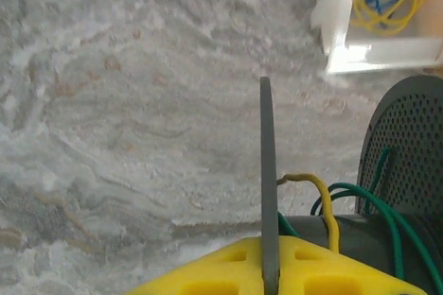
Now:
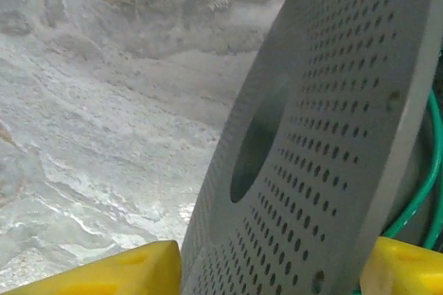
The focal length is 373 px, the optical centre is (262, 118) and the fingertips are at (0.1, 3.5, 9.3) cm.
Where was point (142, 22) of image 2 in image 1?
[110, 265]
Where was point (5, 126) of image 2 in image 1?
out of view
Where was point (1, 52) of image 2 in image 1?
out of view
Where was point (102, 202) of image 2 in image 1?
out of view
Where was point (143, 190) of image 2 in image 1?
out of view
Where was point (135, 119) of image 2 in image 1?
out of view
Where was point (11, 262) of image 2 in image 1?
out of view
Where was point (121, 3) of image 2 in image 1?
[95, 252]
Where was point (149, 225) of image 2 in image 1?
out of view
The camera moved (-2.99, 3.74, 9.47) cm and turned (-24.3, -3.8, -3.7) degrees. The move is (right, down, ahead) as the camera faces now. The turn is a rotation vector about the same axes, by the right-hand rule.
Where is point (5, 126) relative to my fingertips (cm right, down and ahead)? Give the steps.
Same point in image 1: out of view, so can't triangulate
Estimated depth: about 23.8 cm
Right of the camera: about -16.6 cm
Down from the camera: about 0.5 cm
From the fingertips = (right, down, depth) - fingertips = (-16.6, 0.5, 23.8) - (0.1, 3.5, 9.3) = (-16.7, -3.0, 14.5) cm
Between the fingers? no
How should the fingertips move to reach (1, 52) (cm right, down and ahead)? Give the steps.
Same point in image 1: out of view, so can't triangulate
Estimated depth: about 22.6 cm
Right of the camera: about -16.0 cm
Down from the camera: about -4.1 cm
From the fingertips = (right, down, depth) - fingertips = (-16.0, -4.1, 22.6) - (0.1, 3.5, 9.3) = (-16.1, -7.6, 13.3) cm
Between the fingers? no
